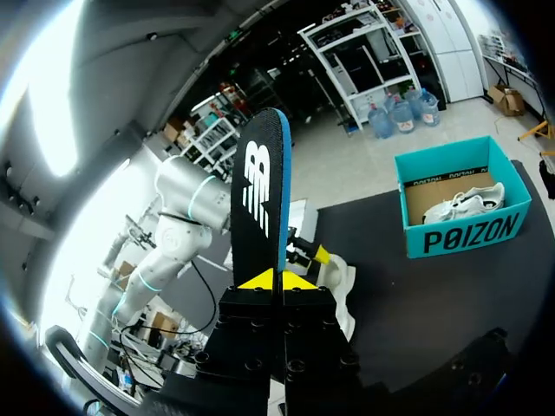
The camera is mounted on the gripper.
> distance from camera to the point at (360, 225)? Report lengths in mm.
It's roughly 604 millimeters from the lens.
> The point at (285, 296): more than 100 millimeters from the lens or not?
No.
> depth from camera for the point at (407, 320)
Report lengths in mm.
Looks like 303 millimeters.
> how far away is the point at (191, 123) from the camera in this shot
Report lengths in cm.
388.5 centimeters, roughly.
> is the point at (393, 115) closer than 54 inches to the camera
No.
